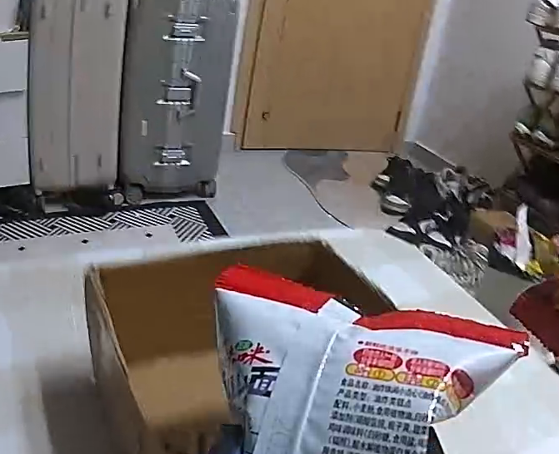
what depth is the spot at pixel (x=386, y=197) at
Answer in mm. Close to 2469 millimetres.
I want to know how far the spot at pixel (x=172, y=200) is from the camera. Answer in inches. Around 83 inches.
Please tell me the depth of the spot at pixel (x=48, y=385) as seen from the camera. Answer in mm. The camera is 427 millimetres from the spot at pixel (x=48, y=385).
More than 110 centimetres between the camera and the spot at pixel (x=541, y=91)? Yes.
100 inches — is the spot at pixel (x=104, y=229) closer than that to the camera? Yes.
